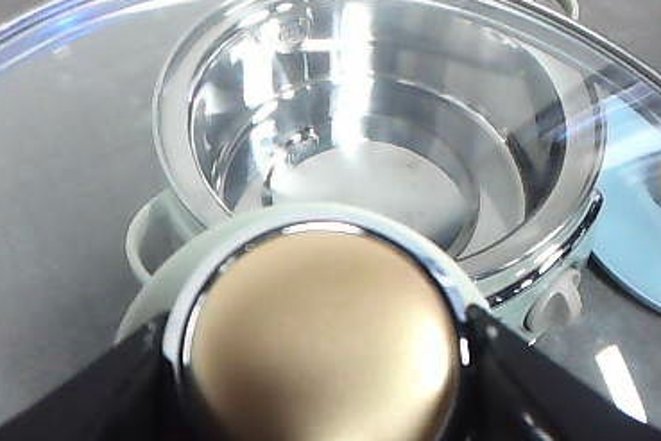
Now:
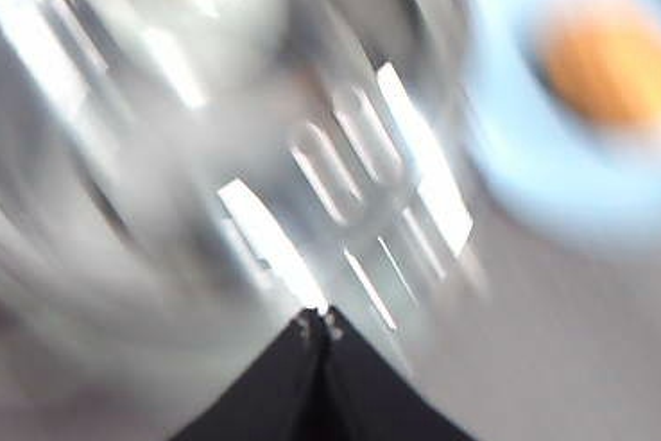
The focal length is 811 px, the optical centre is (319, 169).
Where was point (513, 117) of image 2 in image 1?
[641, 218]
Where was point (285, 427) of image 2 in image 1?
on the gripper
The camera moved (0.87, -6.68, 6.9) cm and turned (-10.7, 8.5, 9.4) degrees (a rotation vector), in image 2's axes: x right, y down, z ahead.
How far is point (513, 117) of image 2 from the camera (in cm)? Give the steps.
Match in image 1: (641, 218)
Lens distortion: small
Without the rotation = (641, 218) rotated by (10.7, -8.5, -9.4) degrees = (503, 26)
Shift in y = 26 − 117 = -91 px
Pixels from centre = 26 − 169 = -143 px
Depth = (focal length × move down − pixels from centre × move ahead) ÷ shift = (811 × (-6.68) − (-143) × 6.9) ÷ (-91) = (-5417.48 − (-986.7)) ÷ (-91) = -4430.78 ÷ (-91) = 48.7 cm
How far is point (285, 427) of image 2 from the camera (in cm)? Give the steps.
Match in image 1: it moves with the camera, so can't triangulate
Depth ≈ 9.2 cm
